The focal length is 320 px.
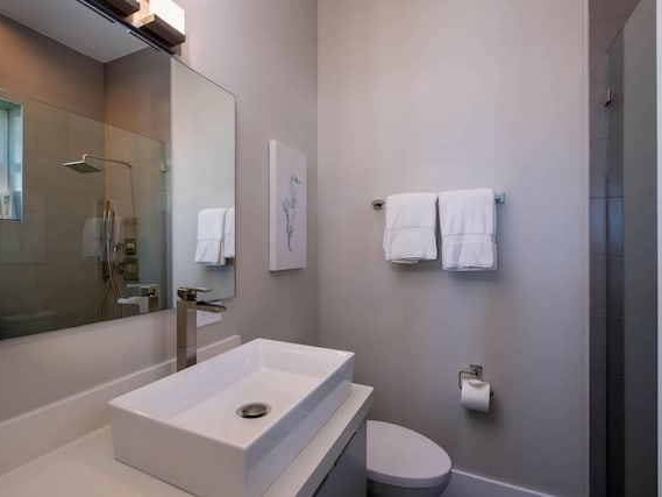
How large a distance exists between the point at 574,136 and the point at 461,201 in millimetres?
581

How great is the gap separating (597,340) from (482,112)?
1220 millimetres

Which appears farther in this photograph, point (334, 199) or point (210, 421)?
point (334, 199)

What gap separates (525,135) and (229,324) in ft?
5.51

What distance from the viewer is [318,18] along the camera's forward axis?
6.74 feet

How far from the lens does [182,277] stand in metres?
1.09

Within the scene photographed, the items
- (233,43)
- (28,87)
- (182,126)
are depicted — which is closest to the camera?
(28,87)

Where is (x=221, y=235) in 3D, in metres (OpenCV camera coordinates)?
(-0.44, -0.05, 1.26)

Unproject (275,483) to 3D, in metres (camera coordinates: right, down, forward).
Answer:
(-0.11, 0.47, 0.63)

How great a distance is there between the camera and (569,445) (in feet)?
5.15

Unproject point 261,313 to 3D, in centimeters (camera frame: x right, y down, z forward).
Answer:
(-34, 31, 151)

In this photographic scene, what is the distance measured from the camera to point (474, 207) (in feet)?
5.24

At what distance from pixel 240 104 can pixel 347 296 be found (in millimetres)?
1233

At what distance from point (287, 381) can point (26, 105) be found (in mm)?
1040

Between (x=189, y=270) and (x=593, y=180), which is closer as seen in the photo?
(x=189, y=270)

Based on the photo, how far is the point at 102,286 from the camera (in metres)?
0.86

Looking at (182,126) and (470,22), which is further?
(470,22)

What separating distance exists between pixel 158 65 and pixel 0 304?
0.82m

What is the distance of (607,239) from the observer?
1417 millimetres

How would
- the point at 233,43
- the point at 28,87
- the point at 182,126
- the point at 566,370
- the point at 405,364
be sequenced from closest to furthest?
the point at 28,87, the point at 182,126, the point at 233,43, the point at 566,370, the point at 405,364

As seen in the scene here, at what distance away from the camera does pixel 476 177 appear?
170 cm

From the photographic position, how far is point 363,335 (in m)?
1.96

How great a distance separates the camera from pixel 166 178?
1047 millimetres
